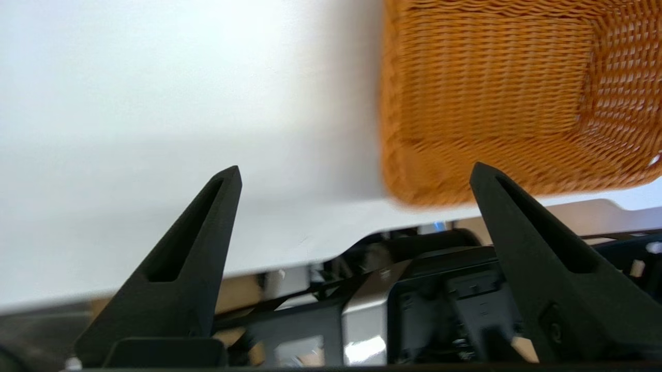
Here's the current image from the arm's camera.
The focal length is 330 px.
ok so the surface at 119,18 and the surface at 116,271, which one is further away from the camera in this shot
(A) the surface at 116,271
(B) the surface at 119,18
(A)
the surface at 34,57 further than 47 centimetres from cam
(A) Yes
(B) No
(B)
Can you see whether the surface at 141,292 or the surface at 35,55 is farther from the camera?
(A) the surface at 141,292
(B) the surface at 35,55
(B)
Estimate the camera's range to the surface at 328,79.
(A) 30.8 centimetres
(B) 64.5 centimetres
(A)
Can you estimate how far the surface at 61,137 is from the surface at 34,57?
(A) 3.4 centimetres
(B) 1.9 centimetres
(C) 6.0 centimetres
(C)
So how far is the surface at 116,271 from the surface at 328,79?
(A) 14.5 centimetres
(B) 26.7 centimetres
(B)
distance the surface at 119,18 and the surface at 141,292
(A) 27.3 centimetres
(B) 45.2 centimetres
(A)
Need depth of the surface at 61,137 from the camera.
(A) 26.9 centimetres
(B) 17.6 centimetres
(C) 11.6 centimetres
(A)
